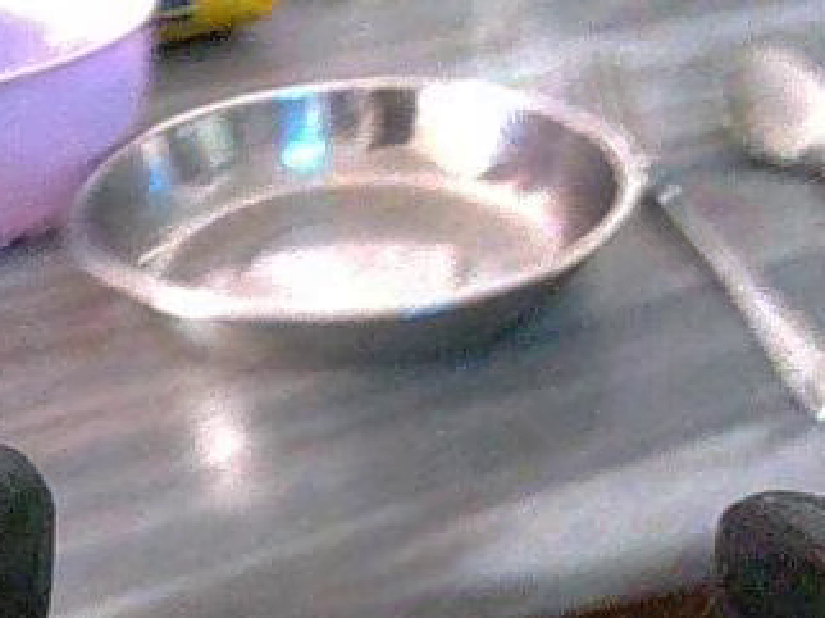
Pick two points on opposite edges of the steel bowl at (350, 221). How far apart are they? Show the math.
True size: about 14.7 cm
Endpoints: (70, 221), (626, 221)
Size in pixels = 626 - 70 = 556 px
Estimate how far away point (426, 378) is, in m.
0.262
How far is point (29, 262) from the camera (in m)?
0.326
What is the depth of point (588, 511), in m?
0.222
